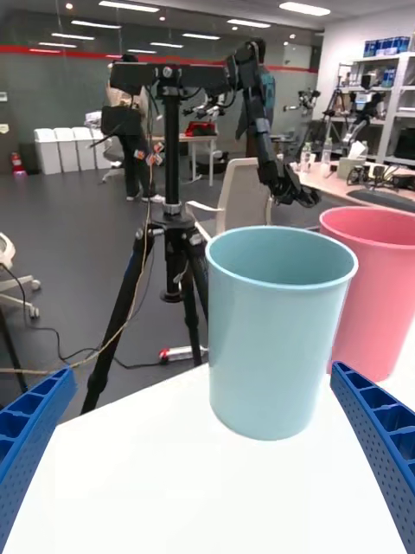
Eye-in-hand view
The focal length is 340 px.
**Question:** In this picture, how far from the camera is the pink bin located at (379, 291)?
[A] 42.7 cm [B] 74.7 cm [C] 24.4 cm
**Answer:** [A] 42.7 cm

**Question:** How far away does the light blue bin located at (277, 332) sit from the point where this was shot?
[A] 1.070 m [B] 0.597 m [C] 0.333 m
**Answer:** [C] 0.333 m

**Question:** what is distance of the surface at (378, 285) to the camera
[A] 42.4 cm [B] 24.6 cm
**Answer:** [A] 42.4 cm

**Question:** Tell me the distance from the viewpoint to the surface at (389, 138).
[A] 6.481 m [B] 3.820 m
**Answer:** [A] 6.481 m

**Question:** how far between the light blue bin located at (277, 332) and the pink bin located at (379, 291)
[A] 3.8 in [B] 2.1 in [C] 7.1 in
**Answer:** [C] 7.1 in

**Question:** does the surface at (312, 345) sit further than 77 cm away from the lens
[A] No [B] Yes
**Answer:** [A] No

